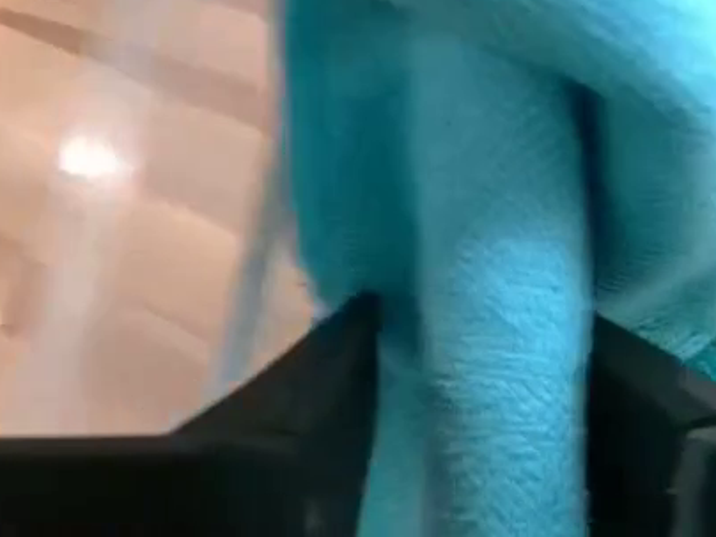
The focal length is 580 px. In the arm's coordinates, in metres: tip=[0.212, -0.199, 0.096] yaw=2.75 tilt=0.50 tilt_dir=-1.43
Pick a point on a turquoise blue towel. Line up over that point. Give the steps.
Turquoise blue towel: at (543, 218)
Spot straight below the gripper: (463, 317)
Gap right in the picture ~ 0.016 m
Gap up in the picture ~ 0.016 m
Picture right, in the arm's axes = (cos(yaw), sin(yaw)) = (cos(2.75), sin(2.75)) = (-0.924, 0.382)
Picture up, in the arm's axes = (-sin(yaw), cos(yaw)) = (-0.382, -0.924)
Move = gap right * picture right + gap up * picture up = 0.016 * (-0.924, 0.382) + 0.016 * (-0.382, -0.924) = (-0.021, -0.009) m
Target = tip + move = (0.212, -0.199) + (-0.021, -0.009) = (0.191, -0.208) m
Distance to move = sqrt((-0.021)**2 + (-0.009)**2) = 0.023 m
Already lined up (within 0.02 m)? 0.023 >= 0.02, so no
